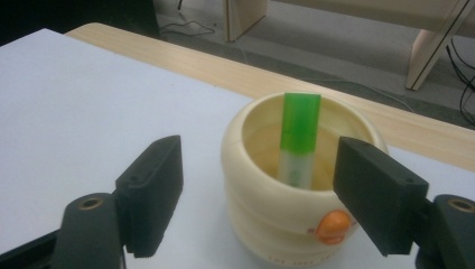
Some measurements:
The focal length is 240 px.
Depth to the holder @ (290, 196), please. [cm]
12.2 cm

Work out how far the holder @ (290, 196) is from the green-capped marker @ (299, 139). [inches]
2.0 in

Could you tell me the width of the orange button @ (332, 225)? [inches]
0.6 in

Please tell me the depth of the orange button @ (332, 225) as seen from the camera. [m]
0.118 m

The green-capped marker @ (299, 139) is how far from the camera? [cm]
16.1 cm

